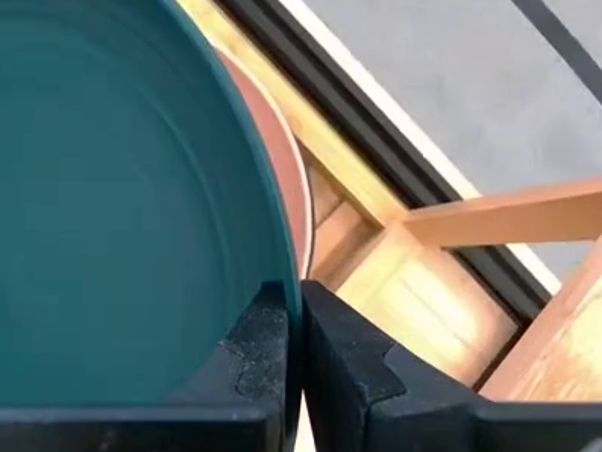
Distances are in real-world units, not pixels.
Question: how far point x=563, y=70 from point x=143, y=75
Tell me briefly.
Answer: It comes to 1495mm.

Question: how far point x=429, y=161 from point x=211, y=108
Tell me briefly.
Answer: It comes to 215mm.

Question: how far point x=21, y=170 from point x=396, y=156
Tell me briefly.
Answer: It comes to 211mm.

Question: Looking at this photo, what's the depth of point x=501, y=59? Tell me briefly.
Answer: Its depth is about 1305mm.

Question: What's the depth to point x=211, y=108? Tell me briefly.
Answer: Approximately 107mm.

